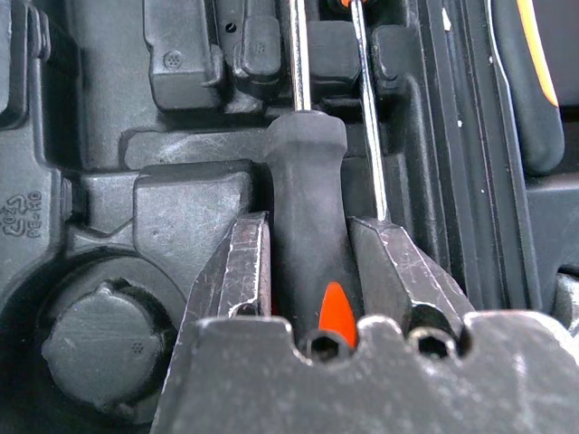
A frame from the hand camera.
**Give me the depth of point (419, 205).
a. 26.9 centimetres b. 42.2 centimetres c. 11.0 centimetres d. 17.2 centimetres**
c. 11.0 centimetres

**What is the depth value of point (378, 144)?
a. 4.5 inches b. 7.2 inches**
a. 4.5 inches

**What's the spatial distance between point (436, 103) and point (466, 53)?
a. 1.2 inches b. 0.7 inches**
b. 0.7 inches

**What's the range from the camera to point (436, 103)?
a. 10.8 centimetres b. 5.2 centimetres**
a. 10.8 centimetres

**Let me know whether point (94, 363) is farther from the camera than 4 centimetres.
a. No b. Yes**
b. Yes

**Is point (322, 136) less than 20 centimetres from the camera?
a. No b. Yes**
b. Yes

